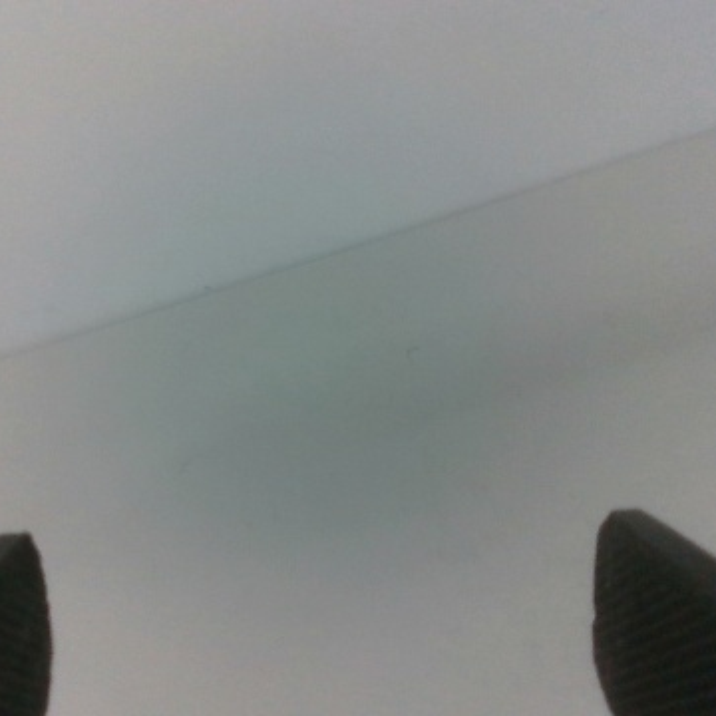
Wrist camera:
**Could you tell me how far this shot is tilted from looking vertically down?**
~49 deg

